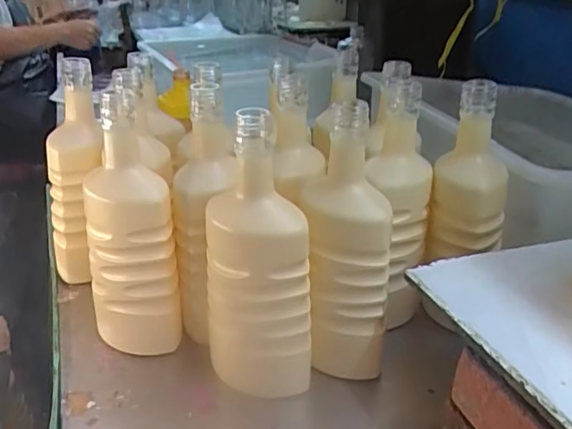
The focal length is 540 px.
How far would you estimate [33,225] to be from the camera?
4.232 feet

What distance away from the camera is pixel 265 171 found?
43.8 cm

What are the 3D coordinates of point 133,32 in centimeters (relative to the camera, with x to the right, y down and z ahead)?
(-30.5, -36.3, 107.2)

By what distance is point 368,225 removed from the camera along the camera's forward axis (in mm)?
445

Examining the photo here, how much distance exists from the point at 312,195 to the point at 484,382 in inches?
7.94

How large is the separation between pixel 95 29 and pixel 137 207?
61.3 cm

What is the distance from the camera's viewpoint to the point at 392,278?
548mm

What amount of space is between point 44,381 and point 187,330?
3.244 feet

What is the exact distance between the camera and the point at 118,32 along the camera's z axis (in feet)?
3.615

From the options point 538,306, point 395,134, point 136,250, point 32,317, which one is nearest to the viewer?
point 538,306

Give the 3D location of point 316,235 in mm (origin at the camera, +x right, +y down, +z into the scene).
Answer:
(26, 18, 462)

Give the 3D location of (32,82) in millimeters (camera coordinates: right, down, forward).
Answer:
(-581, -303, 1228)

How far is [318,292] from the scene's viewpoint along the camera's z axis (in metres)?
0.484

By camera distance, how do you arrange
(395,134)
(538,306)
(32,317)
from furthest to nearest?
1. (32,317)
2. (395,134)
3. (538,306)

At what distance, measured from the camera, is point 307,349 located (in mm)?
480

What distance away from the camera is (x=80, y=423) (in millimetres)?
463

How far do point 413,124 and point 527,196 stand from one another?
0.143m

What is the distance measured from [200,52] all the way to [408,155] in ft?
2.084

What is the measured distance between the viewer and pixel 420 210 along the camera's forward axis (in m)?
0.533

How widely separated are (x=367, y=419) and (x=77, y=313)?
1.071 ft

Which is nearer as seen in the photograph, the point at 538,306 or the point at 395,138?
the point at 538,306

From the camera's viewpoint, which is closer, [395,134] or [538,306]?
[538,306]

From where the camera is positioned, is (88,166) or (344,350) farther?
(88,166)
